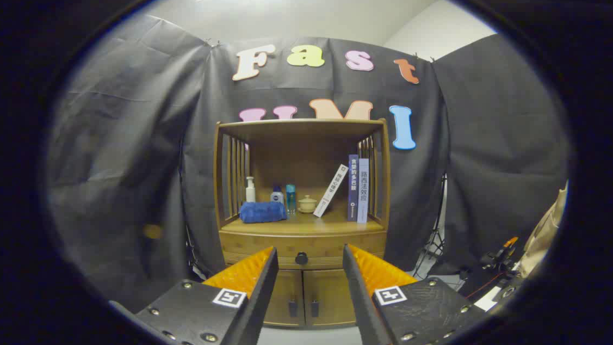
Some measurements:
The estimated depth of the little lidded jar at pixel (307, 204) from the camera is 0.767 metres.
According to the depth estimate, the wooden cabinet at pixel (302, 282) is 0.501 metres from the camera.
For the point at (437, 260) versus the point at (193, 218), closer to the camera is the point at (193, 218).
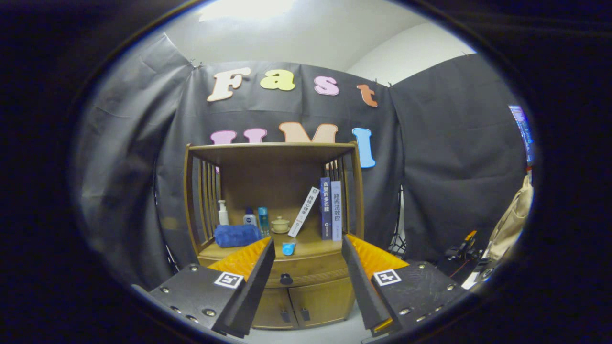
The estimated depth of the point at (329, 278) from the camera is 0.427 metres.
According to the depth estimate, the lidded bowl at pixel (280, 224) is 0.657 metres from the camera.
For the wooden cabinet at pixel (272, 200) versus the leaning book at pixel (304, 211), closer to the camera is the leaning book.
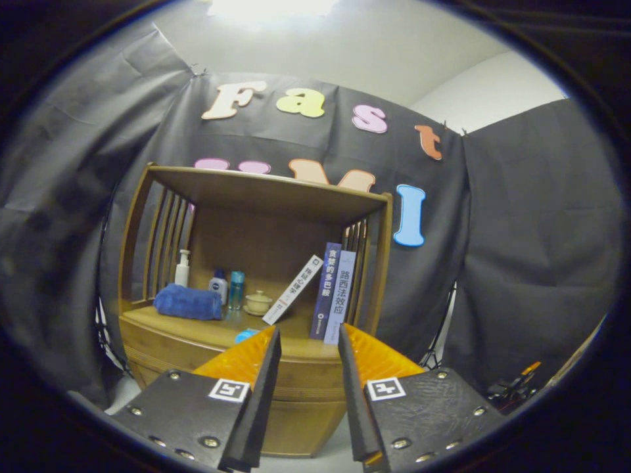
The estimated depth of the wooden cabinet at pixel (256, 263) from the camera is 0.707 metres.
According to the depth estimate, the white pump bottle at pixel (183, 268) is 0.577 metres from the camera.
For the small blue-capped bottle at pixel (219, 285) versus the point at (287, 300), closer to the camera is the point at (287, 300).
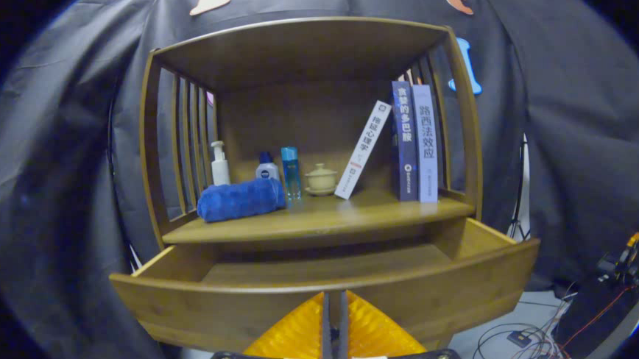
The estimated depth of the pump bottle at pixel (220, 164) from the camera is 0.583 metres.
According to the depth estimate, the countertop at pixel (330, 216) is 0.399 metres from the camera.
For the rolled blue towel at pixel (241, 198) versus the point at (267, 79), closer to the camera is the rolled blue towel at pixel (241, 198).
